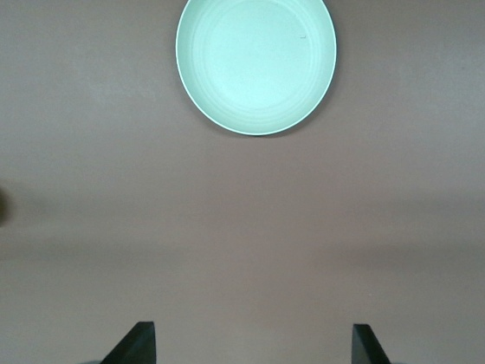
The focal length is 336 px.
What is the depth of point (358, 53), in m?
0.487
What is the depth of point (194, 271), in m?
0.569
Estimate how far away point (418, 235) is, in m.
0.543
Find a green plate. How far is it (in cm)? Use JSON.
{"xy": [255, 66], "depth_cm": 49.0}
